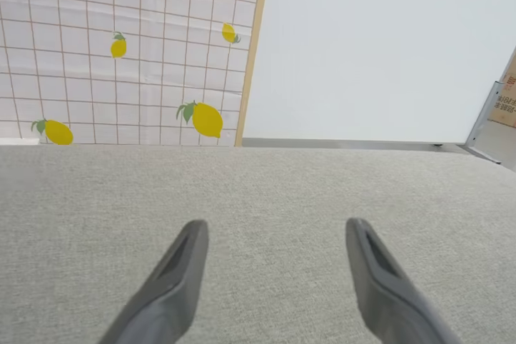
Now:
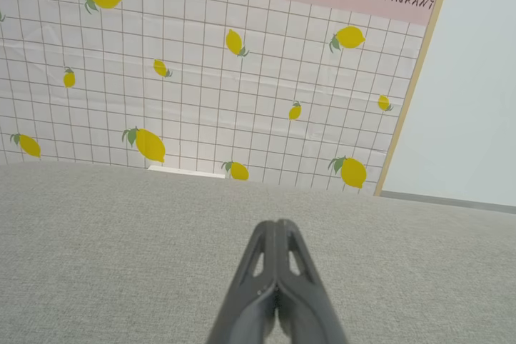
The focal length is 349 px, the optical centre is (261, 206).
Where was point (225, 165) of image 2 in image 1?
[35, 125]
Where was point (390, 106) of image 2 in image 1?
[237, 37]
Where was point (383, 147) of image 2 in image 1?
[237, 87]
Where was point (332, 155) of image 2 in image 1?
[179, 101]
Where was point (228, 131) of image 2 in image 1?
[29, 79]
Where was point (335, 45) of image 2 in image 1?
out of view
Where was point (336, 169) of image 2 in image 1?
[186, 118]
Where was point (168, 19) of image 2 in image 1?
out of view
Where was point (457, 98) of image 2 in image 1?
[308, 29]
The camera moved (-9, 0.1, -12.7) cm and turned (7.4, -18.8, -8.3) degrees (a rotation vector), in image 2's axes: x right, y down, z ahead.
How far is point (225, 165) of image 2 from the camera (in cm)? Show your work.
Same point in image 1: (35, 125)
Lens distortion: small
With the camera's turn undone = (35, 125) rotated by (-7.4, 18.8, 8.3) degrees = (184, 160)
Shift in x = 184 − 225 = -41 px
Pixels from centre = 184 − 261 = -77 px
Depth = (focal length × move right − pixels from centre × move ahead) / shift = (349 × (-9) − (-77) × (-12.7)) / (-41) = (-3141 − 977.9) / (-41) = -4118.9 / (-41) = 100.5 cm
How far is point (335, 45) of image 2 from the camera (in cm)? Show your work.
Same point in image 1: out of view, so can't triangulate
Estimated depth ≈ 85.9 cm
